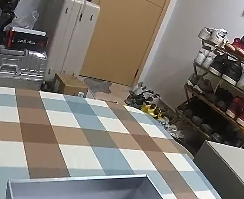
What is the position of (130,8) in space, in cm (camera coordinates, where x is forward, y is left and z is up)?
(224.0, -12.2, 94.3)

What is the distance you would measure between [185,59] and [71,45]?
45.53 inches

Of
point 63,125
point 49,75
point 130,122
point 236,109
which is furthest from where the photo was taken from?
point 49,75

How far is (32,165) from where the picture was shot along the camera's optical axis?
1.005 ft

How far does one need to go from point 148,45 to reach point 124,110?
2.01m

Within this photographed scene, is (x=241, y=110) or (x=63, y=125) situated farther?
(x=241, y=110)

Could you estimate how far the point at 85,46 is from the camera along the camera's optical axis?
1.68 meters

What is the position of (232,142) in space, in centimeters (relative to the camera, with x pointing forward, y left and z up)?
(148.2, -79.8, -24.8)

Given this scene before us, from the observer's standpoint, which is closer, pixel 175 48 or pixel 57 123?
pixel 57 123

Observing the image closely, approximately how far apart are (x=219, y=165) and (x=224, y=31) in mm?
1399

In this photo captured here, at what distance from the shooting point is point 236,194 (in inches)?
18.23

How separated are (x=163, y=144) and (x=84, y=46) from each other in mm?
1278

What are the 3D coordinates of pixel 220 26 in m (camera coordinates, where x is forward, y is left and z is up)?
(1.898, -0.918, 0.713)

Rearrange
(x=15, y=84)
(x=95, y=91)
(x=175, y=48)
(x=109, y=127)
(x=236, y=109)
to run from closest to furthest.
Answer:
(x=109, y=127)
(x=15, y=84)
(x=236, y=109)
(x=95, y=91)
(x=175, y=48)

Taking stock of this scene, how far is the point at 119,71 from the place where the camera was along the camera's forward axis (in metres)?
2.52

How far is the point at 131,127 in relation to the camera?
0.57 metres

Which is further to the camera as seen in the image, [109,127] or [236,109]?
[236,109]

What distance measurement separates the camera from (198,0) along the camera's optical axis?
6.989 ft

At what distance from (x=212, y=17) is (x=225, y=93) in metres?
0.83

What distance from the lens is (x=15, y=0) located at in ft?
4.96

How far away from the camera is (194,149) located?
1.63 metres

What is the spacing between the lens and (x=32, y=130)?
0.39 metres

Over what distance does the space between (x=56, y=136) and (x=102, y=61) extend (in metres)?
2.03
